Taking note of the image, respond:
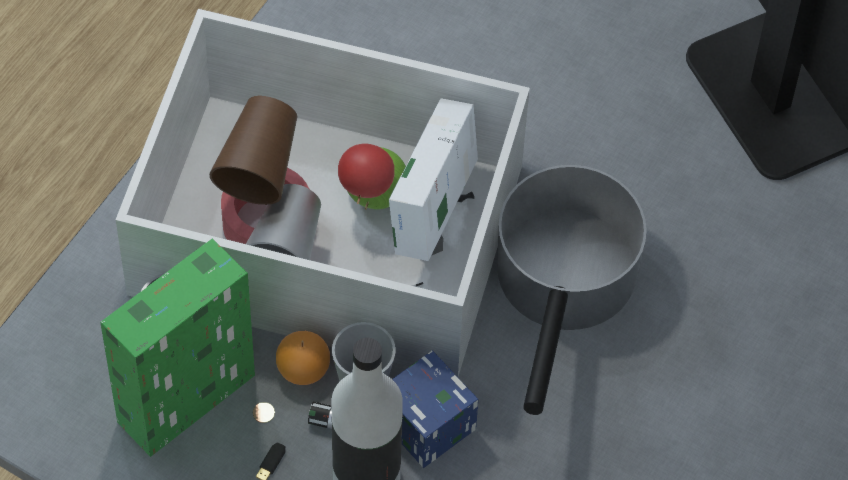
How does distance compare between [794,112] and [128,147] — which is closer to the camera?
[794,112]

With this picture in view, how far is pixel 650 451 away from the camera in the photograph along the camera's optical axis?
303.0cm

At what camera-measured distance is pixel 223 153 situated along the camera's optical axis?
3028mm

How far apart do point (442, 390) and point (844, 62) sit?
0.602 m

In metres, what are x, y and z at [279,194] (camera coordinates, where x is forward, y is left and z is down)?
(3.035, 0.164, -0.052)

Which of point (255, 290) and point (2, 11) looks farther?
point (2, 11)

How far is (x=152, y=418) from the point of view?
2944 mm

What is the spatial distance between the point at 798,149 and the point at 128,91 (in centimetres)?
143.9

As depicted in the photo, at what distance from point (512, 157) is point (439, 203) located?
0.103 meters

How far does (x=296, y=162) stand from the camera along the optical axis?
3214mm

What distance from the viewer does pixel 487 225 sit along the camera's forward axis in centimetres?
298.0

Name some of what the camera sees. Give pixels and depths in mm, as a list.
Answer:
- pot (567, 256): 3154 mm
- cup (257, 152): 3015 mm

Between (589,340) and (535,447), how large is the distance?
15.4 centimetres

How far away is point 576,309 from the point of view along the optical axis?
3064 millimetres

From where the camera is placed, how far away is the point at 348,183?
3.070 meters

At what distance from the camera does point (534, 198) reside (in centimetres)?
314.8

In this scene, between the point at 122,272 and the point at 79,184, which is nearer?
the point at 122,272

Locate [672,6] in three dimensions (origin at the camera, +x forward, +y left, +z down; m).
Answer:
(3.348, -0.311, -0.293)
